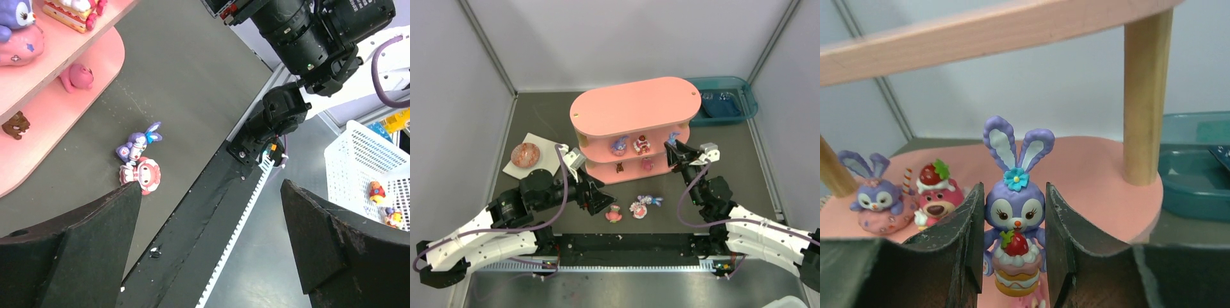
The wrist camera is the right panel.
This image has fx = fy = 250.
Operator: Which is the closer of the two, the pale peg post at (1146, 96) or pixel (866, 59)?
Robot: Looks like pixel (866, 59).
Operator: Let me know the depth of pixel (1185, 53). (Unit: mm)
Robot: 513mm or so.
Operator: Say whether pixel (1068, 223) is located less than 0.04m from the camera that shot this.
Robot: nope
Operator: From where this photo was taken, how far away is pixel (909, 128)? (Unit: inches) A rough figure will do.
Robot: I'd say 37in.
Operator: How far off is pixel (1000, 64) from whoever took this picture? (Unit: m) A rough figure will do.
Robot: The depth is 0.68m.
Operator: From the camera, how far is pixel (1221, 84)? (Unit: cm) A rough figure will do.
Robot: Roughly 52cm from the viewpoint.
